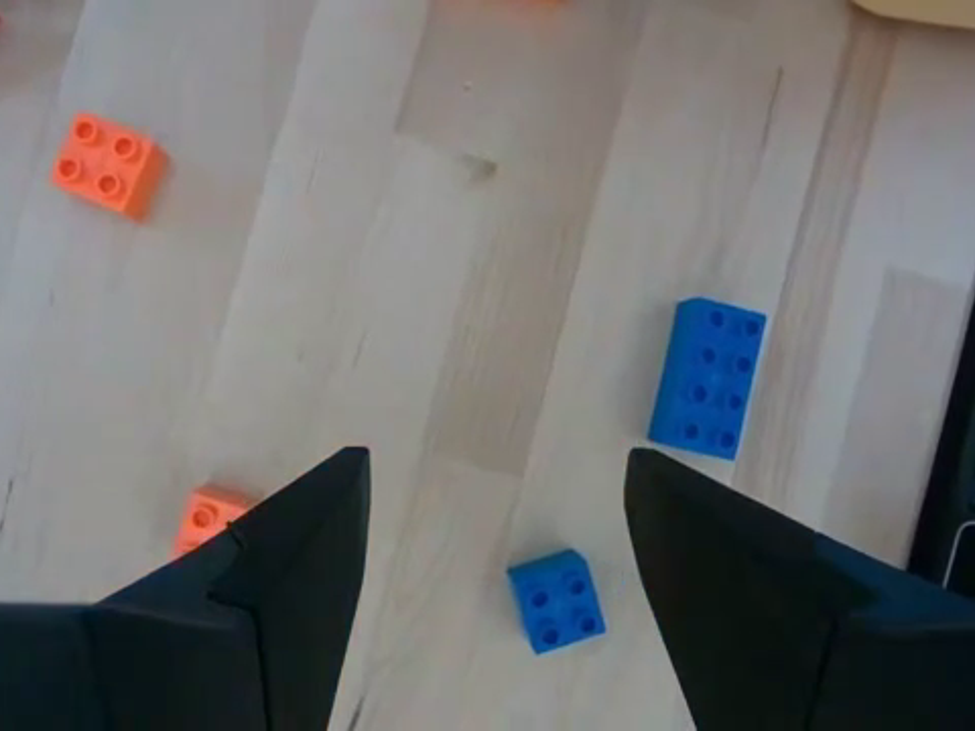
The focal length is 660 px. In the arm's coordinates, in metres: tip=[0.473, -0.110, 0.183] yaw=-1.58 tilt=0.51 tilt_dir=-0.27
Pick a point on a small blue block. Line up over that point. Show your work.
Small blue block: pixel (557, 602)
Where the gripper would land: (400, 475)
Offset right in the picture ≈ 0.063 m
Offset up in the picture ≈ -0.051 m
Picture right, in the arm's axes = (cos(yaw), sin(yaw)) = (cos(-1.58), sin(-1.58)) = (-0.009, -1.000)
Picture up, in the arm's axes = (-sin(yaw), cos(yaw)) = (1.000, -0.009)
Move = offset right * picture right + offset up * picture up = 0.063 * (-0.009, -1.000) + (-0.051) * (1.000, -0.009) = (-0.052, -0.063) m
Target = tip + move = (0.473, -0.110) + (-0.052, -0.063) = (0.421, -0.173) m
Distance to move = sqrt((-0.052)^2 + (-0.063)^2) = 0.082 m
Lined up before moving (within 0.02 m)? 0.082 >= 0.02, so no
